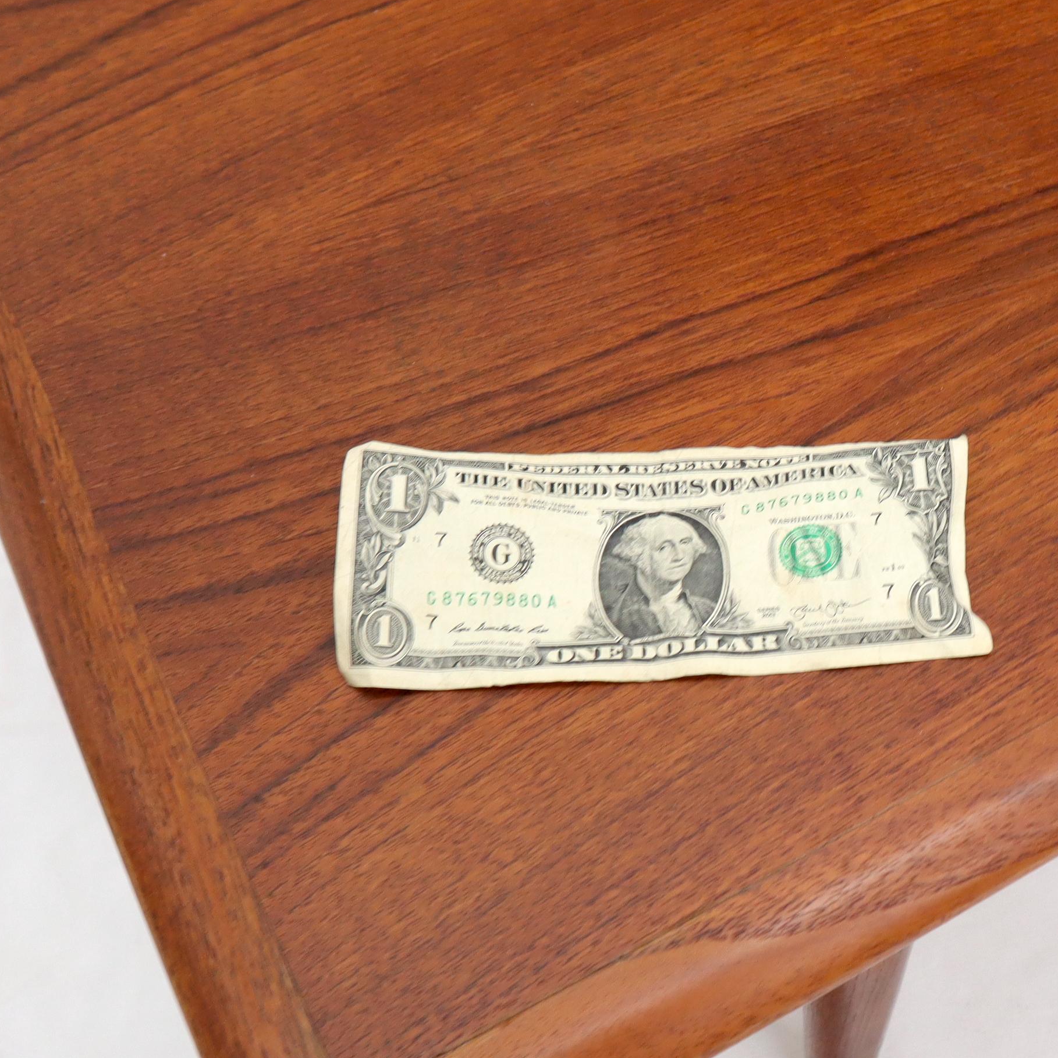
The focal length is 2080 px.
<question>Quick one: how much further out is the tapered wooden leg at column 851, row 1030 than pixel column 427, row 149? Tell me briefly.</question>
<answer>About 11.3 cm further away.</answer>
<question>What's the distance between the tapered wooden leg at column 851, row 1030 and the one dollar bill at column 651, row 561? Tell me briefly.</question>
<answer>About 25.8 cm, straight-line.</answer>
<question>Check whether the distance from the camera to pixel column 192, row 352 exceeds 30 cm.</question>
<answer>Yes.</answer>
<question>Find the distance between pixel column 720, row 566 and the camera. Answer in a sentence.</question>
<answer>I'd estimate 52.5 cm.</answer>
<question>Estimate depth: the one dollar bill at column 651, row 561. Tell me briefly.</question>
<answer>About 52.4 cm from the camera.</answer>
